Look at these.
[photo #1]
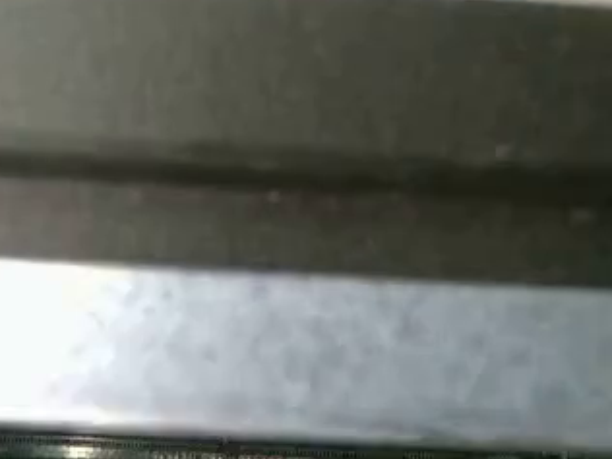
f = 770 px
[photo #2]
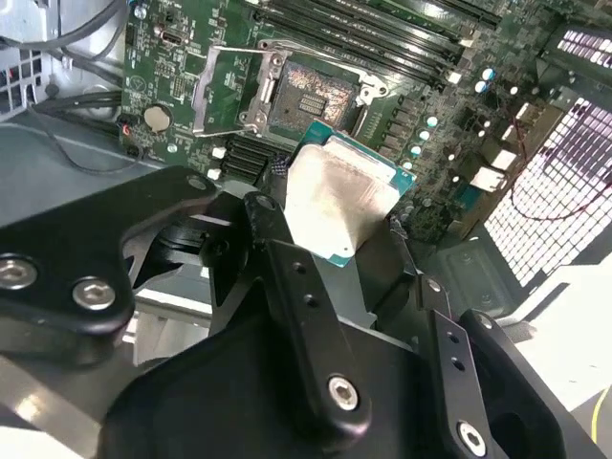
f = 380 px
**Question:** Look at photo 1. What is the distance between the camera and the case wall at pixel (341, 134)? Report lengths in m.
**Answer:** 0.031 m

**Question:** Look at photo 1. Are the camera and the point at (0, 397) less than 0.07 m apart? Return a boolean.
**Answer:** true

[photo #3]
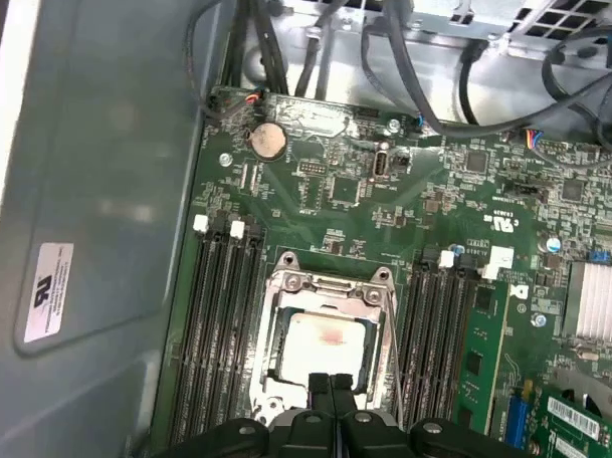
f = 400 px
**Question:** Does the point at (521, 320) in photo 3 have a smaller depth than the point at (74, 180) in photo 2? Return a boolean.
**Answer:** true

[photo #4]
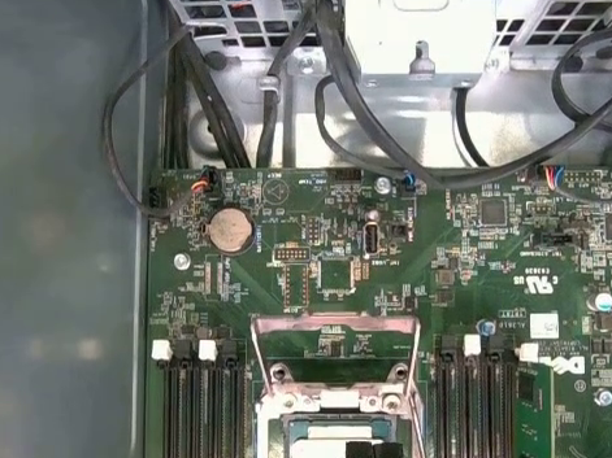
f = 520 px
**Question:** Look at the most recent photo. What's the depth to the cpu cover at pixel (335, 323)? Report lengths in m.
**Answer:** 0.234 m

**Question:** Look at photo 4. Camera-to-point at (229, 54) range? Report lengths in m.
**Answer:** 0.272 m

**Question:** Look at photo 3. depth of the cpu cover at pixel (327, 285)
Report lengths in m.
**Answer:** 0.225 m

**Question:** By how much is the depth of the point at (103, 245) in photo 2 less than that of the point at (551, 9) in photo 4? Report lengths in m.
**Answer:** 0.152 m

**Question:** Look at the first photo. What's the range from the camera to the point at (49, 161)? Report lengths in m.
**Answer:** 0.031 m

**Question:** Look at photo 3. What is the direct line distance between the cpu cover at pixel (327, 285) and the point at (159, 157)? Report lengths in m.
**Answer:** 0.111 m

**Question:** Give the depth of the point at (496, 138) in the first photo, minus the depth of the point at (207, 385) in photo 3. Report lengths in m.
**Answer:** -0.196 m

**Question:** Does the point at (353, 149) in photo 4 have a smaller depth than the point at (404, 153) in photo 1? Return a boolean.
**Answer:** false

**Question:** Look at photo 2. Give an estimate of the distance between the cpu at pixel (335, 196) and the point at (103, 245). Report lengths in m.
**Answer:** 0.090 m

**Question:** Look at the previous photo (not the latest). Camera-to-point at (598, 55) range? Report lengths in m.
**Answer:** 0.249 m

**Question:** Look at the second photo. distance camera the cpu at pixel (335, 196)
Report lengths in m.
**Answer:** 0.144 m

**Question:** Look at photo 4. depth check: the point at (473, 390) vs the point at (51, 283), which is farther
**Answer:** the point at (473, 390)

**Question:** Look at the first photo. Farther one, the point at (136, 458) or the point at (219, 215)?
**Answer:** the point at (136, 458)

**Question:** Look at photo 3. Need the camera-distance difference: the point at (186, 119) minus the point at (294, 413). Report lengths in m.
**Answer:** 0.099 m

